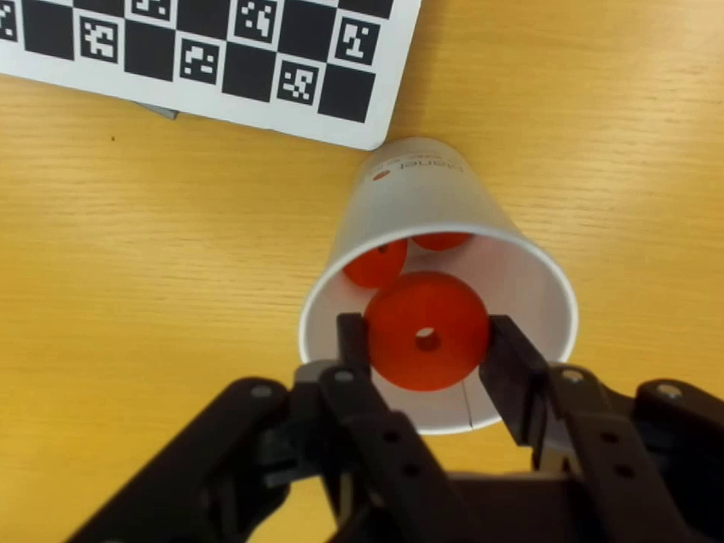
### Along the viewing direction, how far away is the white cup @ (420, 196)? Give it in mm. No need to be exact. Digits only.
179

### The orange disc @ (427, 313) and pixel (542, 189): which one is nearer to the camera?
orange disc @ (427, 313)

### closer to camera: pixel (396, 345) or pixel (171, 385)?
pixel (396, 345)

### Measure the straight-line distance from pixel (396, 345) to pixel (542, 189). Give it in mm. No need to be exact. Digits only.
144

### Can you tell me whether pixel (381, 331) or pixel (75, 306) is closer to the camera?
pixel (381, 331)

